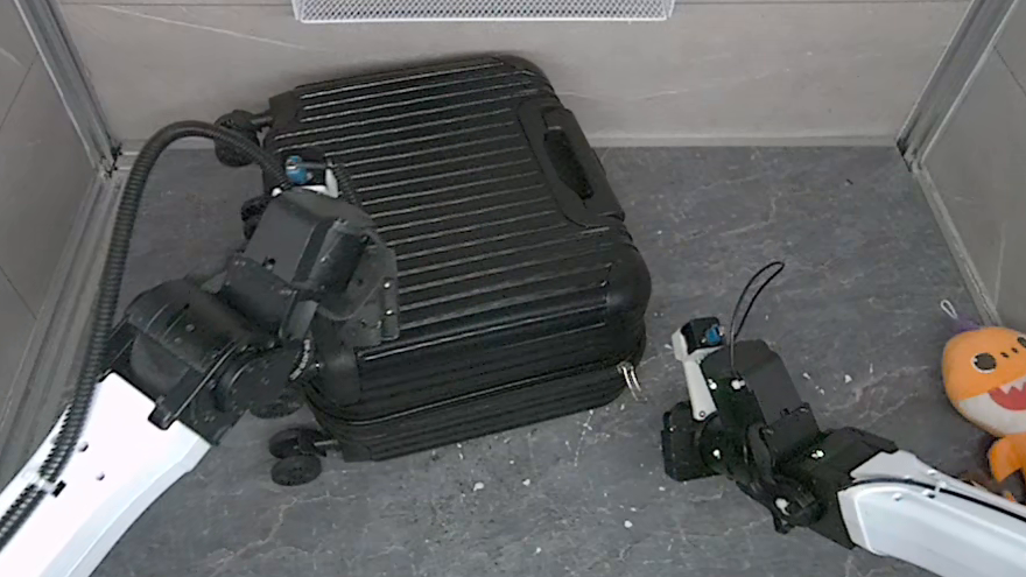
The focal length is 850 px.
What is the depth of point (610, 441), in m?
0.948
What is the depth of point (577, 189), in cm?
92.1
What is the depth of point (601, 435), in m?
0.950
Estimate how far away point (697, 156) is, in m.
1.222
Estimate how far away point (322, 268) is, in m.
0.512
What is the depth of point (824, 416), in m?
0.967
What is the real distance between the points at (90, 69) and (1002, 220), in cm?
123.2
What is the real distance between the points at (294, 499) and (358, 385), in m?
0.206
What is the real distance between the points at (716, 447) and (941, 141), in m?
0.739
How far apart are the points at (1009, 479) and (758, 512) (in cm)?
27.0
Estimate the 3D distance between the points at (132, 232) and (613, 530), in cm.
62.4
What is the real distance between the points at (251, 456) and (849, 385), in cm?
68.6
